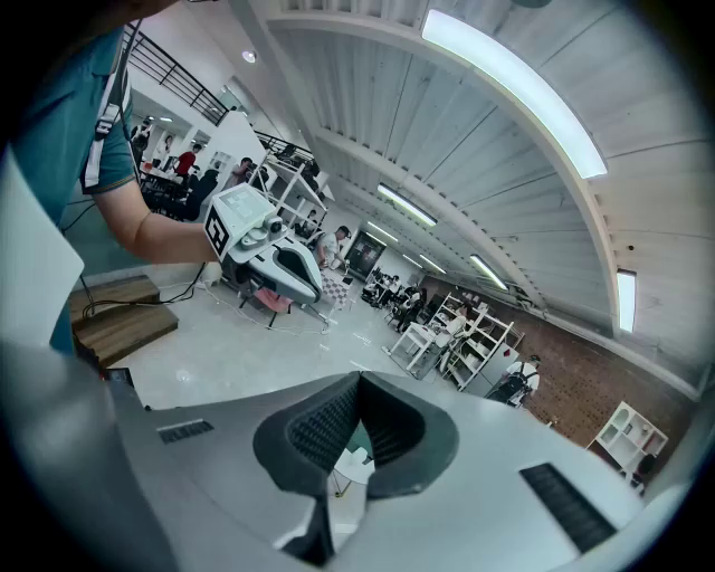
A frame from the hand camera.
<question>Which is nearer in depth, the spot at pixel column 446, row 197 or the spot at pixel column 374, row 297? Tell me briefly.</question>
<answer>the spot at pixel column 446, row 197</answer>
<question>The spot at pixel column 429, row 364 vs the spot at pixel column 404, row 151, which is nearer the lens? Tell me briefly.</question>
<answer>Closer: the spot at pixel column 404, row 151</answer>
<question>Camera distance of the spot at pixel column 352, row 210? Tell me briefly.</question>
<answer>Roughly 20.4 feet.</answer>
